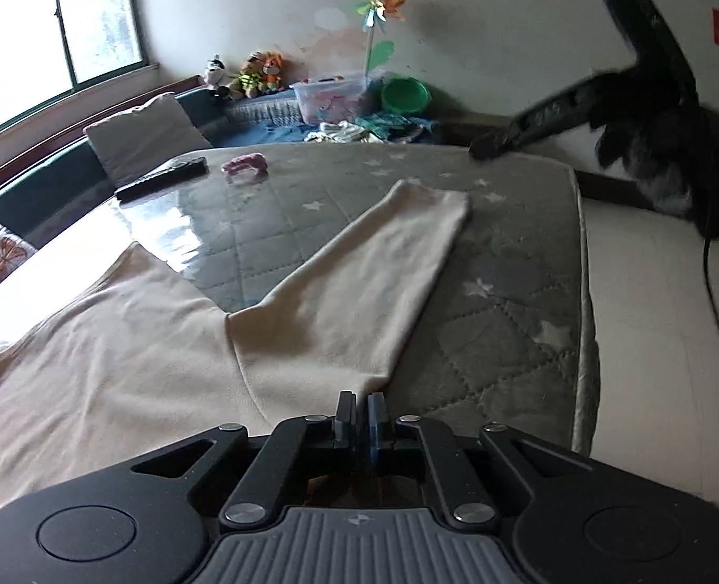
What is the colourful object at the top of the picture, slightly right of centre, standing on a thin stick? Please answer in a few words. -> A toy pinwheel
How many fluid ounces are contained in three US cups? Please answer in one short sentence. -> Three US cups contain 24 US fluid ounces.
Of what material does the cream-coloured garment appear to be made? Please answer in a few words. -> Soft woven or knitted fabric
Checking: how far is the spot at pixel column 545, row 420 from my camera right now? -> 16 cm.
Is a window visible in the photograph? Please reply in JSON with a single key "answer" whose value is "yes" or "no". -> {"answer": "yes"}
